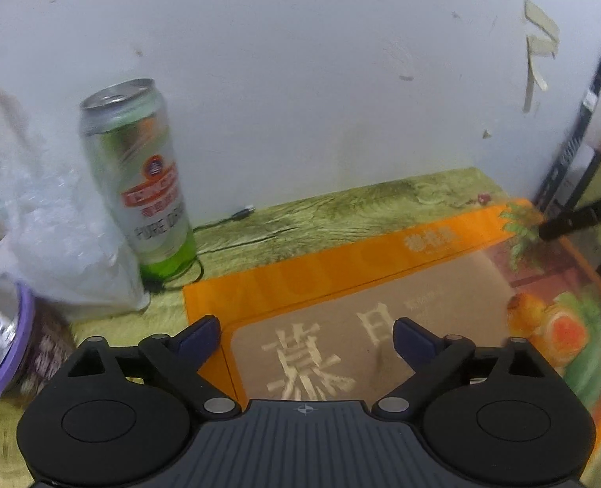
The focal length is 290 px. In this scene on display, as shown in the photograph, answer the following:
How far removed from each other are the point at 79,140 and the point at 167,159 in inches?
3.12

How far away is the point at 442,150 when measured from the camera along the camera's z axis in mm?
377

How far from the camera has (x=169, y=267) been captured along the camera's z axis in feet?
0.778

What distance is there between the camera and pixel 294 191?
325 mm

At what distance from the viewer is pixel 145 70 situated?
0.568 feet

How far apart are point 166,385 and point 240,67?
0.746ft

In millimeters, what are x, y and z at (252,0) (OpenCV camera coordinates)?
(-37, -186, 168)

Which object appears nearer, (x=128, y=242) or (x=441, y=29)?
(x=128, y=242)

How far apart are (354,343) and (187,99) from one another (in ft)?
0.708

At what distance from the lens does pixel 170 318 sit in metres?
0.225

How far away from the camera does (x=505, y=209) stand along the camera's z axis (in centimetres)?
26.4

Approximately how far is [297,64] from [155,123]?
13.3cm

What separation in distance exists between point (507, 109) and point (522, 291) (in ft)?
1.167

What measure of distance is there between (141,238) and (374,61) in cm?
26.3

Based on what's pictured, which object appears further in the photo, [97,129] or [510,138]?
[510,138]

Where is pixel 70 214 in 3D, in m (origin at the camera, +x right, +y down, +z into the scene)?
(-0.146, -0.020, 0.145)

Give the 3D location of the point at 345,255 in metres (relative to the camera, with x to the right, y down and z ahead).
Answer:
(0.031, 0.008, 0.204)

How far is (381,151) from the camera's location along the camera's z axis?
0.335 metres

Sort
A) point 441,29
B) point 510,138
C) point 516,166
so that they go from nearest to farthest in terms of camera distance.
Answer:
point 441,29 < point 510,138 < point 516,166

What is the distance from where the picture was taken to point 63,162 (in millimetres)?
150

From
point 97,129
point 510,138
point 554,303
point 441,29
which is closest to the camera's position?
point 97,129

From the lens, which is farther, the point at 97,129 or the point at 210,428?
the point at 97,129

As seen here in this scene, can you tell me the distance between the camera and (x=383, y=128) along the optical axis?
31.0 cm
